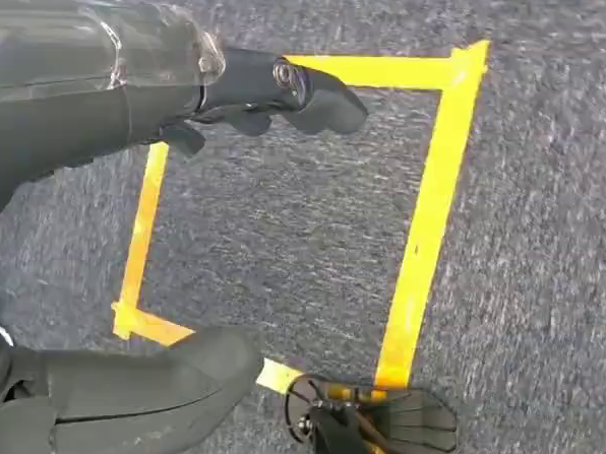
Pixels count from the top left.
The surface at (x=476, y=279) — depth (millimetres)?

420 mm

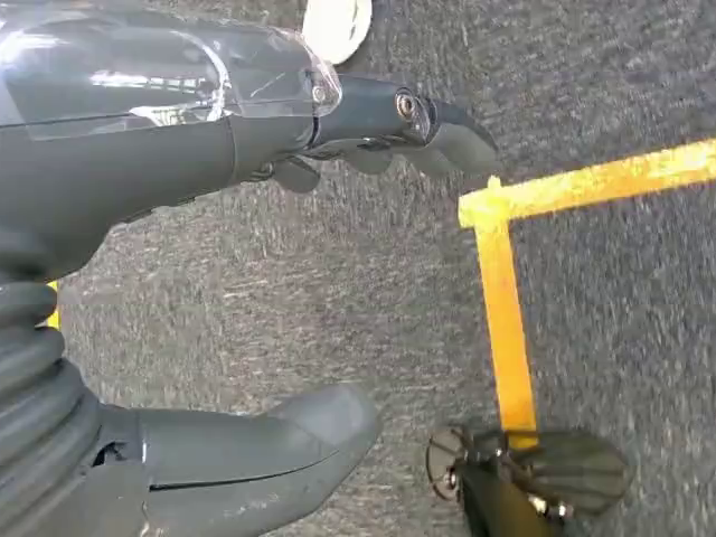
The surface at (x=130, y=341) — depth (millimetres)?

883 mm

